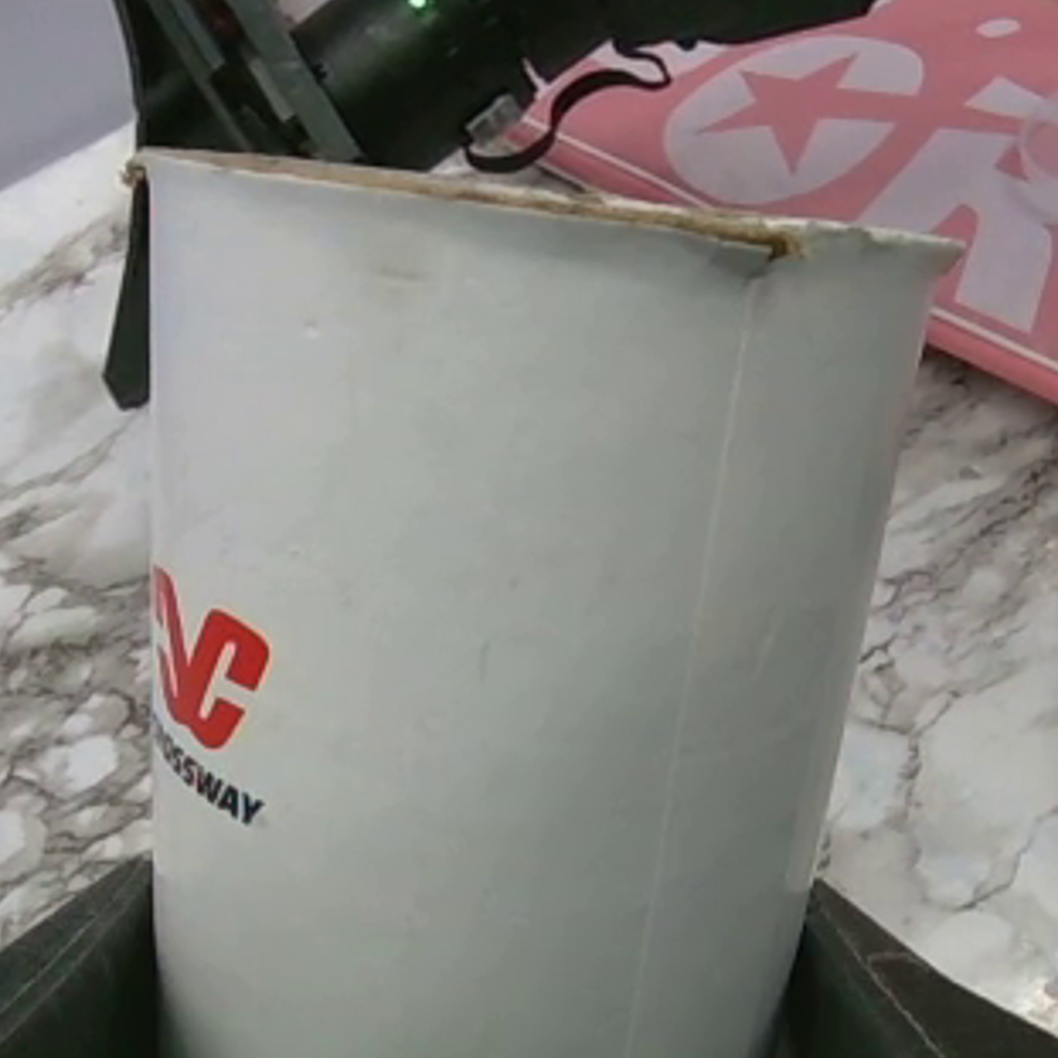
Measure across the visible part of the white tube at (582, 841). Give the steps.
Physical size ≈ 5.7 cm
Opposite edges: (158, 841), (814, 841)
Size in the image = 814 - 158 = 656 px
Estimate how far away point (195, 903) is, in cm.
11.3
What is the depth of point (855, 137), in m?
0.504
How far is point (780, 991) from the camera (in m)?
0.123
